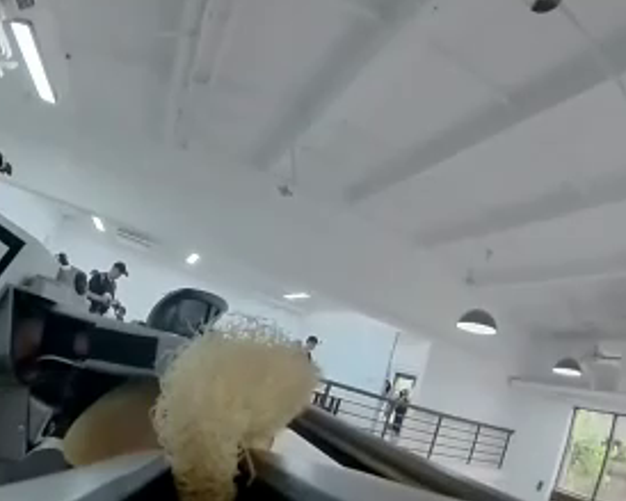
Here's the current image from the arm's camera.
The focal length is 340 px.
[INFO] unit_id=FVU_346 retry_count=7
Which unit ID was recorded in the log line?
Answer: The unit ID recorded is FVU_346.
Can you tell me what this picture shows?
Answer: It is a tilted view of a bright white room with a beamed ceiling, a pale, fibrous, frizzy clump close to the camera, and a few people and a dark railing in the background.
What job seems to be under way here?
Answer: Possibly handling a pale fibrous clump.
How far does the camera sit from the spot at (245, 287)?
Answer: 5.45 metres
